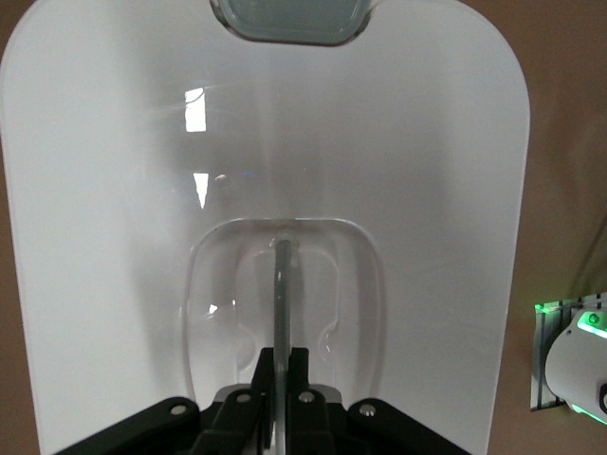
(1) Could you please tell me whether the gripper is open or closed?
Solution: Nearly closed
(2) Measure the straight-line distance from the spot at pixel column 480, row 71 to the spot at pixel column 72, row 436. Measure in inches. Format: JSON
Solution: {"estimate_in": 12.7}
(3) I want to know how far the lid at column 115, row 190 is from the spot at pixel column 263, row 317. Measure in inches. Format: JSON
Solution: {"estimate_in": 4.4}
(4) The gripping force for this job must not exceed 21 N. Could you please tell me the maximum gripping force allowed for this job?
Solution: The maximum gripping force allowed is 21 N.
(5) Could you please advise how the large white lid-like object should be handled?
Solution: Please hold it by the thin raised piece in the middle and move it slowly, keeping it level.
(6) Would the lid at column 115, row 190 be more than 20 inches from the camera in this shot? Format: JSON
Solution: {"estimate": false}
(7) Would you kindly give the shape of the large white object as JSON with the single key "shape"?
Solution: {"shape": "rounded rectangle"}
